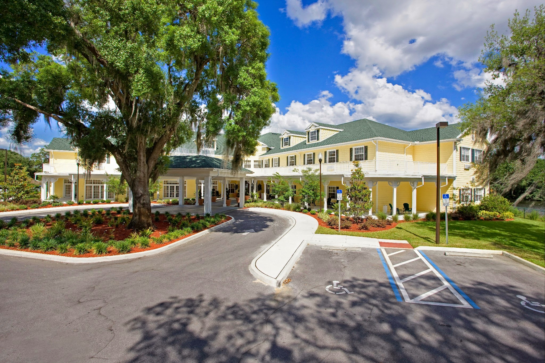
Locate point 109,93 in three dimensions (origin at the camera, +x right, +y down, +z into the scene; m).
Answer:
(-7.76, -4.20, 12.48)

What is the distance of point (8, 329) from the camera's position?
4539 mm

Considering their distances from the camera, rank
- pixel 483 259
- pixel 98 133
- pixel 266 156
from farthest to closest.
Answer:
pixel 266 156, pixel 98 133, pixel 483 259

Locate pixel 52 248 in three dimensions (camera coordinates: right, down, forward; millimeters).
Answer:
(-7903, 2422, 9453)

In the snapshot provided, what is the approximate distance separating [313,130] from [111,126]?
18.7 m

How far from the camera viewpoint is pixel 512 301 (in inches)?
223

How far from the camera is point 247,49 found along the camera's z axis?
39.5 feet

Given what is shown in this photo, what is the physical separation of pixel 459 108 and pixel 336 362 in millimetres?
18731

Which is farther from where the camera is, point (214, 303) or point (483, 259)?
point (483, 259)

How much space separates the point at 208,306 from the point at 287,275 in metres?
2.66

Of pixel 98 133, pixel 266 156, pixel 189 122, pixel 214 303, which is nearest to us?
pixel 214 303

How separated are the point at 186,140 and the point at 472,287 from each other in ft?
59.1

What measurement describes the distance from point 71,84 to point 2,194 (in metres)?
20.7

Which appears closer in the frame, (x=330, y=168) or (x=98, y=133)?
(x=98, y=133)

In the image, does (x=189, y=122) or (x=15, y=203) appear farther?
(x=15, y=203)

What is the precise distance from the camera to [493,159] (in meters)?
13.6

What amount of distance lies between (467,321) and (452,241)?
807 centimetres

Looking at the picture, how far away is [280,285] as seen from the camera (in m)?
6.70

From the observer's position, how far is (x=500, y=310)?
529cm

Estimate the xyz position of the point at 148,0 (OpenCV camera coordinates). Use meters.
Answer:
(-4.82, -7.02, 10.19)

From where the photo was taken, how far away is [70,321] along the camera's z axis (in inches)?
190

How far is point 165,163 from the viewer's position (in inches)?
655

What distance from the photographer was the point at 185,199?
28.5 metres
